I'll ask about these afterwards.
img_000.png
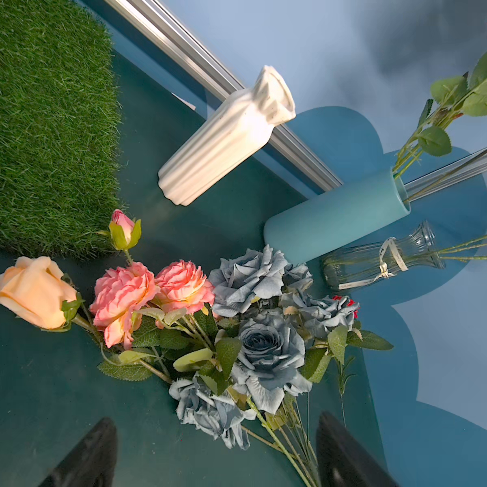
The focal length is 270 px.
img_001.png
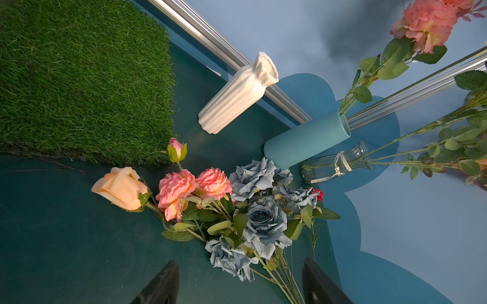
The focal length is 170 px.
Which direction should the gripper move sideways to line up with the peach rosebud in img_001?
Left
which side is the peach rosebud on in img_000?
Left
